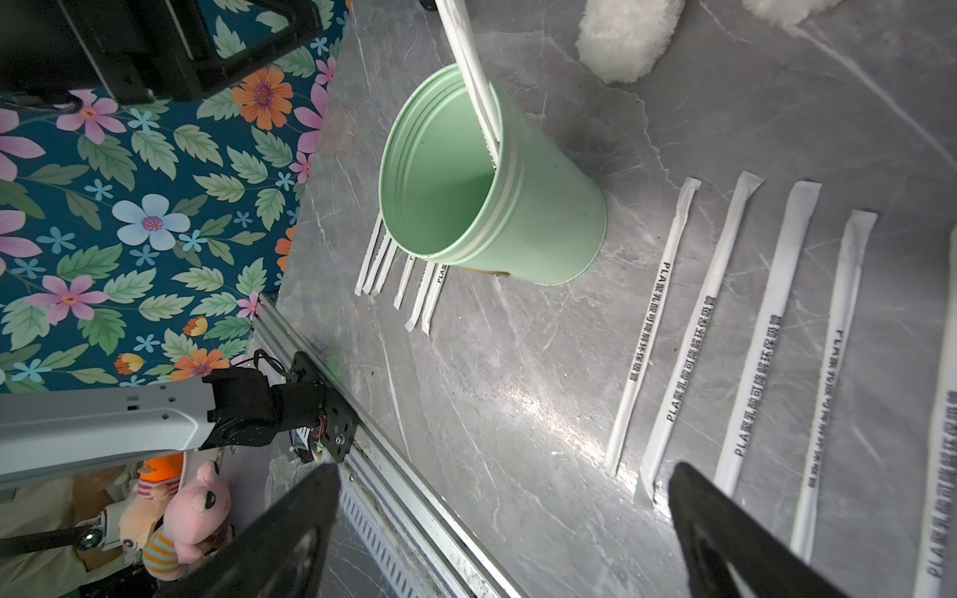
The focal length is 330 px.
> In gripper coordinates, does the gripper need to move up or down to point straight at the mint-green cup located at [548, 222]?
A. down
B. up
B. up
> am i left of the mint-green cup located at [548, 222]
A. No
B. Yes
B. Yes
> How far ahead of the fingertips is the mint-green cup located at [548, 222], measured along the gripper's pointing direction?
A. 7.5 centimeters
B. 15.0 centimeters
B. 15.0 centimeters
